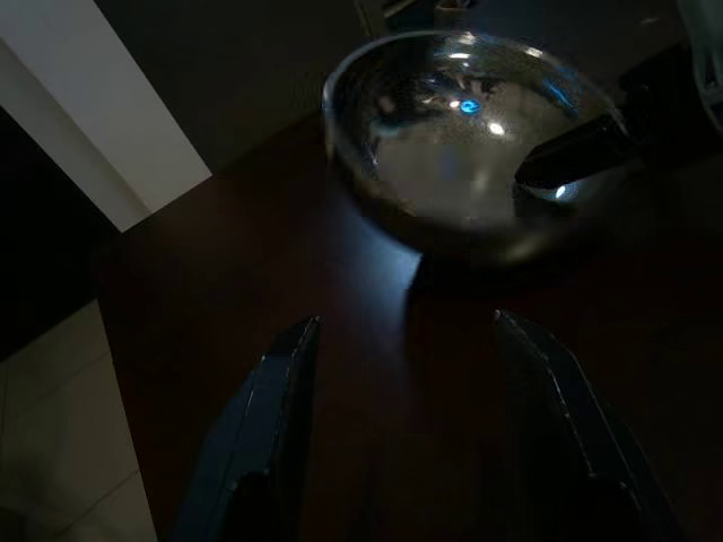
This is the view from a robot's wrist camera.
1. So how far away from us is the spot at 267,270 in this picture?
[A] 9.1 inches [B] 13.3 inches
B
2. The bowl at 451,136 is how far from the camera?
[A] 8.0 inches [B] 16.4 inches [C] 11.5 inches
C
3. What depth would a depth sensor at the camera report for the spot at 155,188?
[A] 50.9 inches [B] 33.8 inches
B
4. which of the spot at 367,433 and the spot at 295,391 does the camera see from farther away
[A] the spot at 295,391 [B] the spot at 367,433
B
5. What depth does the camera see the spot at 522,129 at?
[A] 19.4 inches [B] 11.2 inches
B
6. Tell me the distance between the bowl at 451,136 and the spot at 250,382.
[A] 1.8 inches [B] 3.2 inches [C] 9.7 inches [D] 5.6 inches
C
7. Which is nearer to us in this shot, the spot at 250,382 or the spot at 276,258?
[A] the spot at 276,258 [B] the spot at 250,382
B
